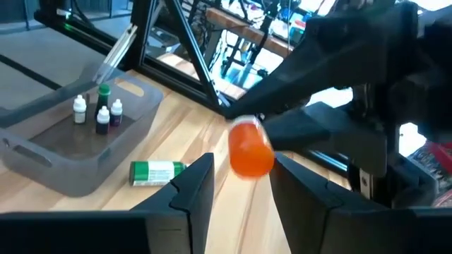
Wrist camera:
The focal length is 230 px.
which is farther from the gripper fingertips, the tiny orange-capped bottle or the lid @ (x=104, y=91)?
[A] the tiny orange-capped bottle [B] the lid

[B]

For the green-lidded jar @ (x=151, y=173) to reach the tiny orange-capped bottle, which depth direction relative to the camera is needed: farther or closer?
[A] farther [B] closer

[B]

To get to the lid, does the green-lidded jar need to travel up or down in the frame?
[A] up [B] down

[A]

